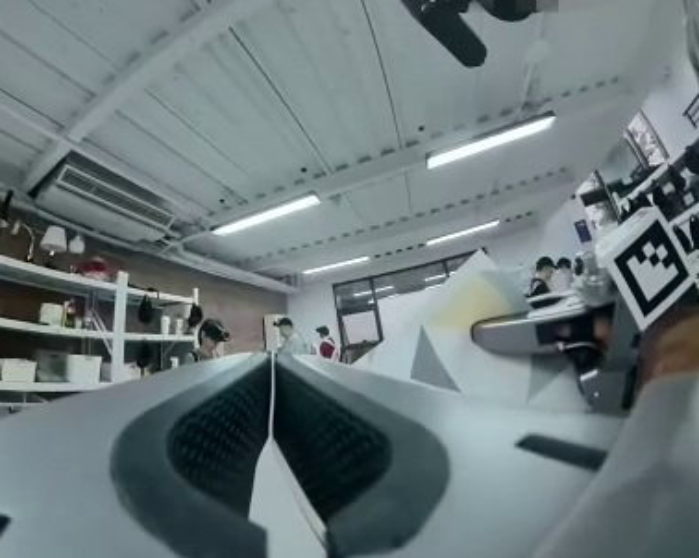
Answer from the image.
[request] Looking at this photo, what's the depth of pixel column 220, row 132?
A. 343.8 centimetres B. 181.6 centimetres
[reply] B.
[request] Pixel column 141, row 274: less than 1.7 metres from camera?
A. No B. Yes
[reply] A.
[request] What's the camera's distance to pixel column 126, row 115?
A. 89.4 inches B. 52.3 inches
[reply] B.
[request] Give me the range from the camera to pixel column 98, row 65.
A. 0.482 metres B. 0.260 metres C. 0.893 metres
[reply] C.
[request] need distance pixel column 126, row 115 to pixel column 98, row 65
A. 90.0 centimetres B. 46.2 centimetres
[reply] B.
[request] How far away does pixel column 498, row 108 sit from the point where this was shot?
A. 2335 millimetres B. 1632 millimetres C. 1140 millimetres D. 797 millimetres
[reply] A.
